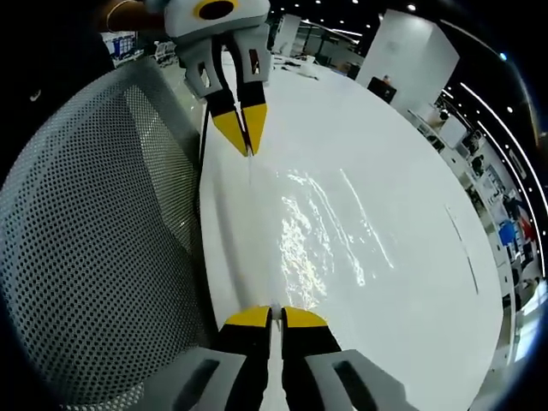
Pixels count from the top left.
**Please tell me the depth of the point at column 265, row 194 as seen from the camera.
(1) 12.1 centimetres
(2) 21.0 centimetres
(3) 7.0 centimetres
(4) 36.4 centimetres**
(2)

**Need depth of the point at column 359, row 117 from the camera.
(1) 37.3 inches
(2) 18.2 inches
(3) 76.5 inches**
(2)

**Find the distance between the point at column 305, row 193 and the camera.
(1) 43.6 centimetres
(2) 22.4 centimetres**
(2)

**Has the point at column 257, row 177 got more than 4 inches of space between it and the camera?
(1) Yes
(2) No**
(1)

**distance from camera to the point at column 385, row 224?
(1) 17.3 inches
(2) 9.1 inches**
(2)

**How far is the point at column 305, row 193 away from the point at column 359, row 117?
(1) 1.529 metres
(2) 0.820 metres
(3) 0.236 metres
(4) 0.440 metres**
(4)

